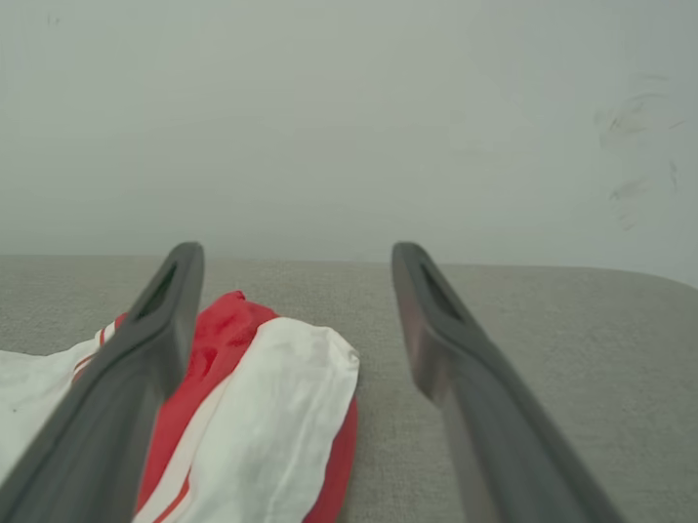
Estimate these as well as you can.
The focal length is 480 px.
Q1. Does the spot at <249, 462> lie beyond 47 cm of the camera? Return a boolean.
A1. false

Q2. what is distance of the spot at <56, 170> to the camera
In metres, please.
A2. 0.647 m

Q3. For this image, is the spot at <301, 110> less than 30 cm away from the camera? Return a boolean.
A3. false

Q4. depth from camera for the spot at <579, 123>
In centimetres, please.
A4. 62.1 cm

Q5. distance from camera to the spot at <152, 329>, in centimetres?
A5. 8.2 cm

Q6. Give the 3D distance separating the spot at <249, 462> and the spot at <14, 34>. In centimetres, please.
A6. 67.2 cm

